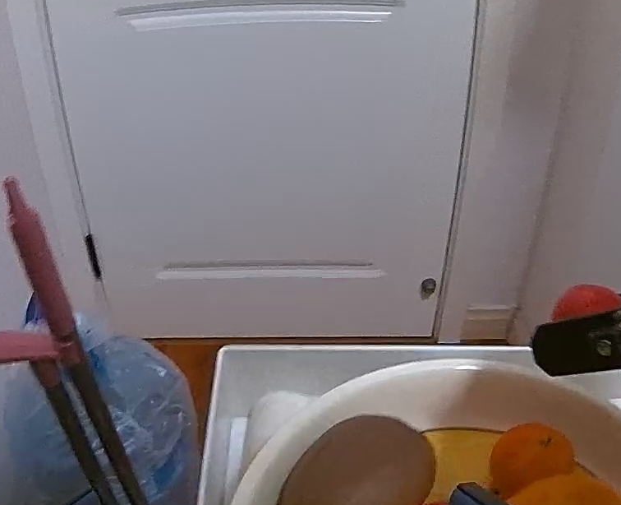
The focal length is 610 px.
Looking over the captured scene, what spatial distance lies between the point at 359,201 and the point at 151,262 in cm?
46.0

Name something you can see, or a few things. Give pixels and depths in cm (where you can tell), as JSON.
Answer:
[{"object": "white door", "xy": [267, 57], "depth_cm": 105.4}, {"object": "blue water jug", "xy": [119, 405]}, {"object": "white tray", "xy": [290, 361], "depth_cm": 26.8}, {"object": "pink-handled mop", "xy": [37, 262], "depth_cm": 34.3}, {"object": "tomato", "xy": [581, 303]}, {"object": "brown kiwi", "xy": [356, 474], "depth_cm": 20.9}]

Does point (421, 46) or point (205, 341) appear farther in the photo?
point (205, 341)

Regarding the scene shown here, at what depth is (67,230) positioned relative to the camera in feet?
4.023

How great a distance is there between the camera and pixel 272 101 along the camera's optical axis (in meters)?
1.102

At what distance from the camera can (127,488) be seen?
50.8 cm

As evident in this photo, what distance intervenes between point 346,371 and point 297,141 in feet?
3.020

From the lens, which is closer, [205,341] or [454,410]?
[454,410]

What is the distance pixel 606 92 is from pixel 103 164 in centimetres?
93.2

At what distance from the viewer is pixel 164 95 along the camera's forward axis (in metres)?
1.085

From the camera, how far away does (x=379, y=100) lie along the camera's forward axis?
1106mm

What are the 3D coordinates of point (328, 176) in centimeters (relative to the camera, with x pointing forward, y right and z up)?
(119.4, 3.5, 14.9)

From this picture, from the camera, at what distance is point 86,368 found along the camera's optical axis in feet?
1.355

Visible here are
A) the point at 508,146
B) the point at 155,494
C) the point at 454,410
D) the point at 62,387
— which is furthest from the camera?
the point at 508,146

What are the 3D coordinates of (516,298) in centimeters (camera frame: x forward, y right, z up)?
(137.8, 48.1, -9.7)

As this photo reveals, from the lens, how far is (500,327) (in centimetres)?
141.9

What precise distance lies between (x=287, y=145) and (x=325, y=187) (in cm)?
11.9

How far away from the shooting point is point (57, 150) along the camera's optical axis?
112.1 centimetres
